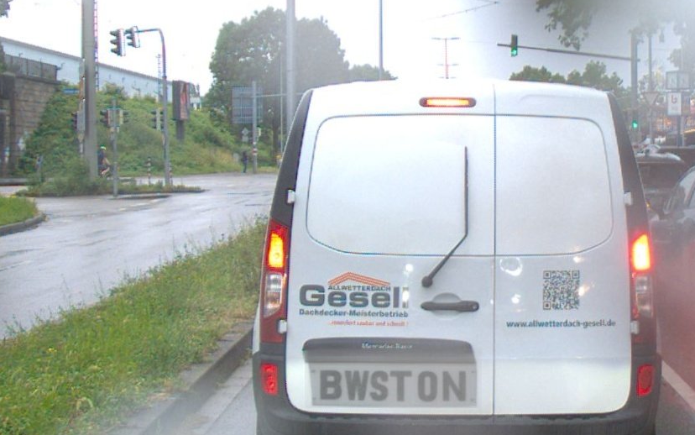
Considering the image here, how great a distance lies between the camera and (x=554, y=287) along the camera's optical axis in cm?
545

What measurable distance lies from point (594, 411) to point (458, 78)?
1.40 meters

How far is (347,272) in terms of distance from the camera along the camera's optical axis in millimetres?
5518

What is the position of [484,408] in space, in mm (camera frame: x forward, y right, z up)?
(5460, 551, -731)

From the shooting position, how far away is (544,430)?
212 inches

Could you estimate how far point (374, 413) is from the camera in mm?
5467

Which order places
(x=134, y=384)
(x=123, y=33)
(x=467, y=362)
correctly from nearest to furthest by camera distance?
(x=467, y=362), (x=134, y=384), (x=123, y=33)

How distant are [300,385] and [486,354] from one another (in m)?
0.77

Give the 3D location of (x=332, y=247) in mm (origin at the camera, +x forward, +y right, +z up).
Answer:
(5548, -56, -115)

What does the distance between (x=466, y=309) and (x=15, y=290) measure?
1178 cm

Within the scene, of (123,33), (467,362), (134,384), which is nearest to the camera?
(467,362)

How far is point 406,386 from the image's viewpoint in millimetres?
5402

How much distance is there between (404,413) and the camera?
5450mm

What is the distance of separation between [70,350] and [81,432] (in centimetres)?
265

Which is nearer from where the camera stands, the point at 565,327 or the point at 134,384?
the point at 565,327

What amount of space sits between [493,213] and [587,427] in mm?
895

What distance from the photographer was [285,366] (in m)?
5.60

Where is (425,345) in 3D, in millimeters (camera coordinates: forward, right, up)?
(5482, 316, -491)

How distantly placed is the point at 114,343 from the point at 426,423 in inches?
130

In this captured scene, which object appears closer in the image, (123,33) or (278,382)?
(278,382)

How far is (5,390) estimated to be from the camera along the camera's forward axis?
7524 millimetres

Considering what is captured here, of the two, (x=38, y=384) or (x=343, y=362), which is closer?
(x=343, y=362)

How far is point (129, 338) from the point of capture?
322 inches
